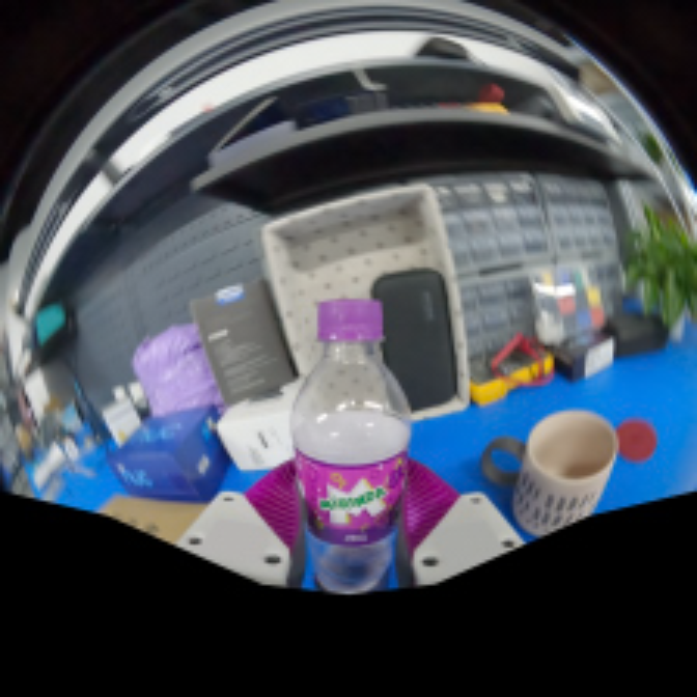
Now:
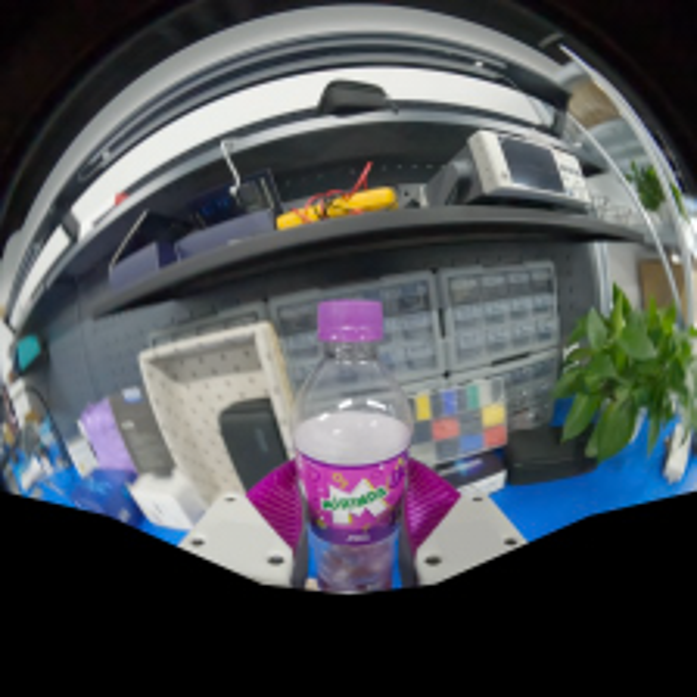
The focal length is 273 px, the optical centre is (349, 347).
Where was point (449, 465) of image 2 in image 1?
[572, 339]
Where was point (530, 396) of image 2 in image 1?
[607, 294]
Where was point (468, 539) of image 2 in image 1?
on the gripper
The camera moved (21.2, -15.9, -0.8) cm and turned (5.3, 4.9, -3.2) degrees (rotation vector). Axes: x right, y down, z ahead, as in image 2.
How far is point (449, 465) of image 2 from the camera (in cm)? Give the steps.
Match in image 1: (572, 339)
Lens distortion: too large to triangulate
Depth ≈ 42.3 cm
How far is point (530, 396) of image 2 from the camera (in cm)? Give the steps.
Match in image 1: (607, 294)
Lens distortion: too large to triangulate
Depth ≈ 48.1 cm
